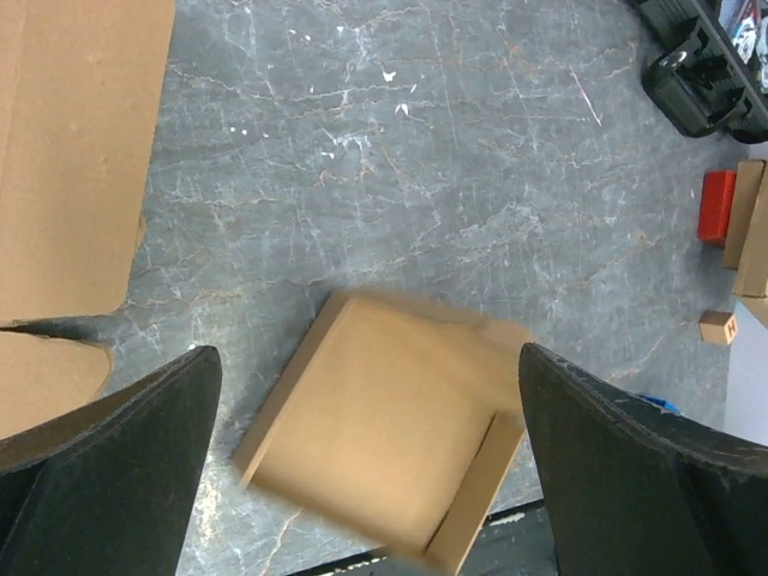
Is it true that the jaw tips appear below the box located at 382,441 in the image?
no

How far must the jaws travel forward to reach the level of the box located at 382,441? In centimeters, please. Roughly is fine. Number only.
8

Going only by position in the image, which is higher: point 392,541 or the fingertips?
the fingertips

